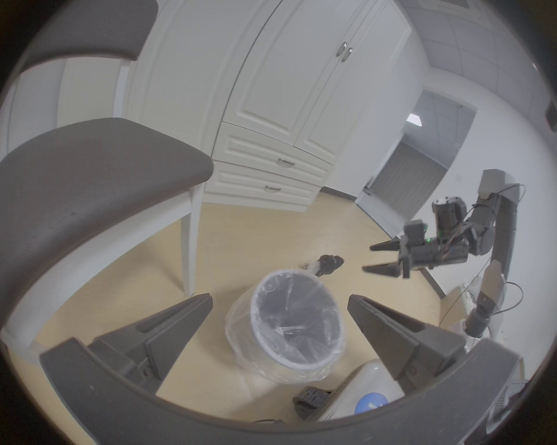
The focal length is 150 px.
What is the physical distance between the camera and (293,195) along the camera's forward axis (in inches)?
40.89

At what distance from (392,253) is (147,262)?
2090mm

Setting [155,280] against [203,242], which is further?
[203,242]

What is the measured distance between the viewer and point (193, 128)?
0.512 metres

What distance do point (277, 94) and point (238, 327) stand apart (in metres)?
0.836

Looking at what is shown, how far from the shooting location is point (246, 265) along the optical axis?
0.610 m

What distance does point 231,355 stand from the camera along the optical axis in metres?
0.330

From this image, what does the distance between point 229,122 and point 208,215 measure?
46.0 cm

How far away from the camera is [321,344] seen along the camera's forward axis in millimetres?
275

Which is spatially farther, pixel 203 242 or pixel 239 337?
pixel 203 242

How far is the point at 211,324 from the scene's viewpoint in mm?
377

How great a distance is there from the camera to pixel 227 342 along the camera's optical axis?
356 mm

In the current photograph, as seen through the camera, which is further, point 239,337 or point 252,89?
point 252,89

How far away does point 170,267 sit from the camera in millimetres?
449

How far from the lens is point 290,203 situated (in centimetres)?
109.5

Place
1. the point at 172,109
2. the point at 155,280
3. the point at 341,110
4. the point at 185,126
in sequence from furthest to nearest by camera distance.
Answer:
the point at 341,110, the point at 185,126, the point at 172,109, the point at 155,280

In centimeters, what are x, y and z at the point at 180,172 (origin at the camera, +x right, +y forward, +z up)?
(-10.8, 14.2, 5.5)

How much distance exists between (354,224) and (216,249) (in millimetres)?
1486

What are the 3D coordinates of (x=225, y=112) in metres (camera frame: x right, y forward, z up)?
(-0.224, 0.523, 0.465)

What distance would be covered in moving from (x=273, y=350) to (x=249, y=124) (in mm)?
782

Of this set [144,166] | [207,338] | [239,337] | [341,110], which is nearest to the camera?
[144,166]

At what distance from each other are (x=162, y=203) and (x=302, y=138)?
0.798 metres

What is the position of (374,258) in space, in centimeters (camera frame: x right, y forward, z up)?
(84.0, 116.7, -31.3)
